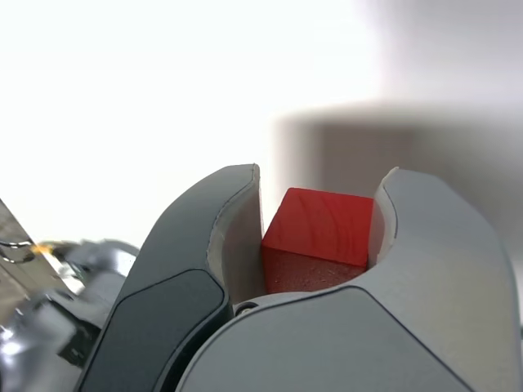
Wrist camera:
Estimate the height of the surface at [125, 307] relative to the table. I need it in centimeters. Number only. 14.8
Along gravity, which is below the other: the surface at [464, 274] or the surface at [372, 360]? surface at [464, 274]
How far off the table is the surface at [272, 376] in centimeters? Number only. 15.3
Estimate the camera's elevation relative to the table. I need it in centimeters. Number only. 17.4
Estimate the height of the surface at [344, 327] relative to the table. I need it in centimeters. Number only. 14.2
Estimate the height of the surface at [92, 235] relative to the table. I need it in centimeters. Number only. 0.0
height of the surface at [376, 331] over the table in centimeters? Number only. 14.1
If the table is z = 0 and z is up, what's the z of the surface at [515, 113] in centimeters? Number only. 0.0
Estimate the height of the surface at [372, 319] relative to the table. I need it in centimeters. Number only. 13.9
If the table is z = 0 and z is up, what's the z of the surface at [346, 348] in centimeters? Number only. 14.5
